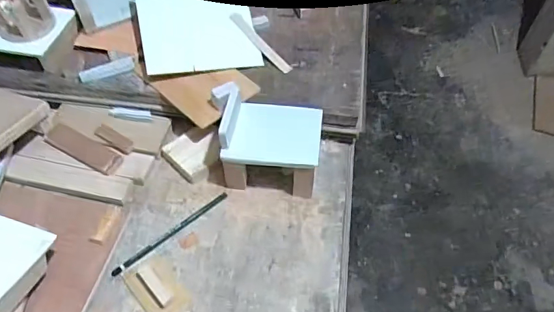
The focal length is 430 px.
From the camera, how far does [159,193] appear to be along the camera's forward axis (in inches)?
21.79

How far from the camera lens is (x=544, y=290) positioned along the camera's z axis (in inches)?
50.65

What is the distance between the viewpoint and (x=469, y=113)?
1.70 m

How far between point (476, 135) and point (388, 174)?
0.39 meters

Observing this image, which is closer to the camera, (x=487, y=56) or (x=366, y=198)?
(x=366, y=198)

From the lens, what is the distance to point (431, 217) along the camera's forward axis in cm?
143.4

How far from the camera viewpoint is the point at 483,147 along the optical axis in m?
1.61

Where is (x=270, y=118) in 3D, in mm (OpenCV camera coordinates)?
(-8, -49, 560)

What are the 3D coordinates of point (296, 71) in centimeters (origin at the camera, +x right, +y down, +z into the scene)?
(2.8, -12.3, 62.4)

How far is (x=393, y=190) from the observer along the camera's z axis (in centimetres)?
149.5

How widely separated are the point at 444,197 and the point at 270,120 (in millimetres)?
1109

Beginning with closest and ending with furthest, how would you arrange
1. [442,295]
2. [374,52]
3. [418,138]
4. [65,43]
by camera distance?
[65,43]
[442,295]
[418,138]
[374,52]

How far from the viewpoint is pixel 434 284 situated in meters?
1.29

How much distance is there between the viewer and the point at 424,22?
210.1 cm

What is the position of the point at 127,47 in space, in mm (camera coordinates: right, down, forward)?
(-221, -161, 638)

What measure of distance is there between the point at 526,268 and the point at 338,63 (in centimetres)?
108.6

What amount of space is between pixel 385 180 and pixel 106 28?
1.12 m

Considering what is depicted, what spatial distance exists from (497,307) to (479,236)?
22.5 cm

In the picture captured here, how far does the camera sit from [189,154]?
577 mm

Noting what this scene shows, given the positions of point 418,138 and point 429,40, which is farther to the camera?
point 429,40

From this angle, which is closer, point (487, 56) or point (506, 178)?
point (506, 178)

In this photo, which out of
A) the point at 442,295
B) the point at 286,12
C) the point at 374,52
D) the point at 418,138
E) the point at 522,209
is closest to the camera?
the point at 286,12

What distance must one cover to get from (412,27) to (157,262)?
1918 mm
